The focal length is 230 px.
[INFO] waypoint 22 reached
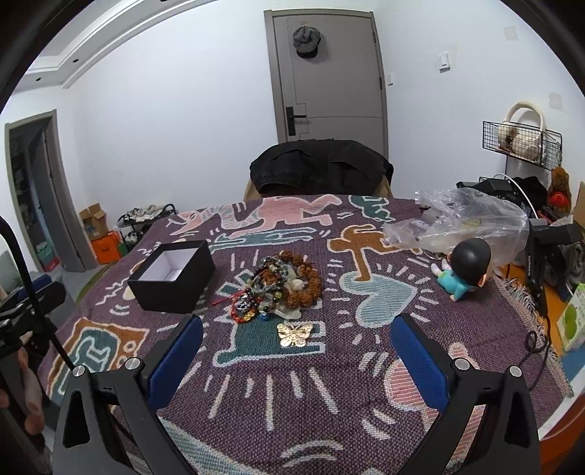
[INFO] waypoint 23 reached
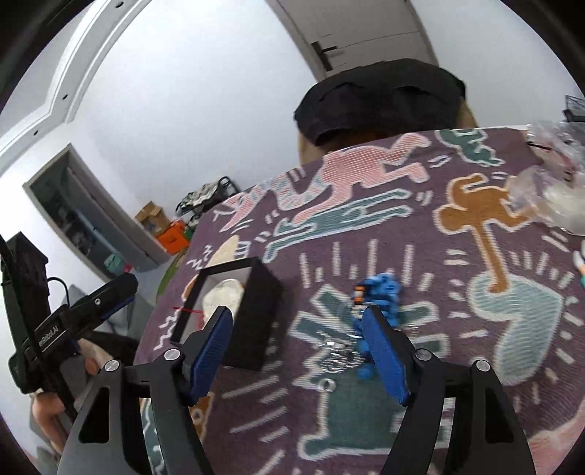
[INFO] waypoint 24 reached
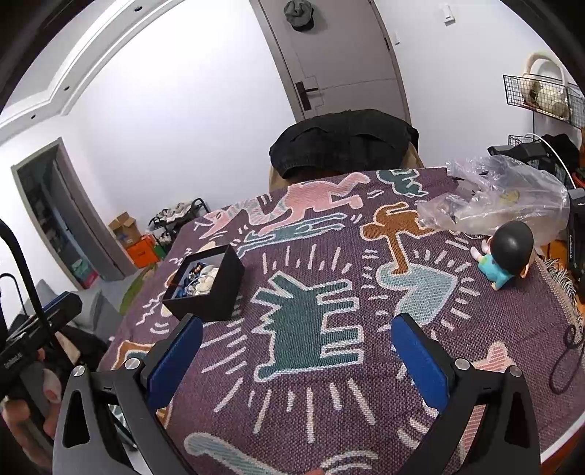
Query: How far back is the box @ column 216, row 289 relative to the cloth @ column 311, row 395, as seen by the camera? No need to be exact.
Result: 10 centimetres
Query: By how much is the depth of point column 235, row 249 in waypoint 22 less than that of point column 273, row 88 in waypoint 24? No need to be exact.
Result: 91 centimetres
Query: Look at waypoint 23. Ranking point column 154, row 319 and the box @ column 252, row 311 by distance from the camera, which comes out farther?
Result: point column 154, row 319
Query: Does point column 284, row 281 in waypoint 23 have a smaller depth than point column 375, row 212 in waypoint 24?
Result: yes
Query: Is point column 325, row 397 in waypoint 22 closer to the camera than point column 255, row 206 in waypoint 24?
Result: yes
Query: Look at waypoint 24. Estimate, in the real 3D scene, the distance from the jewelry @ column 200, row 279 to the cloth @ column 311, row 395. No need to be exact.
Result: 26 centimetres
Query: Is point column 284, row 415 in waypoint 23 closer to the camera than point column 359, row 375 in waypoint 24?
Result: yes
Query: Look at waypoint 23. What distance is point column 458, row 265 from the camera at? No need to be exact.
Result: 19 centimetres
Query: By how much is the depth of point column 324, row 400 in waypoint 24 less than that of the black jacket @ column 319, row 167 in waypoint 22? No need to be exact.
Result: 55 centimetres
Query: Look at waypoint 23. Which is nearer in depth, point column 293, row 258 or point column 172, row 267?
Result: point column 293, row 258
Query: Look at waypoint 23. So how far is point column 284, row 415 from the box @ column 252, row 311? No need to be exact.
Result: 11 centimetres
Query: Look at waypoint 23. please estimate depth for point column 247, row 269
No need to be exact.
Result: 27 centimetres
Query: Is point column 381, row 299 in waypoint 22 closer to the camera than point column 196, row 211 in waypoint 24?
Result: yes
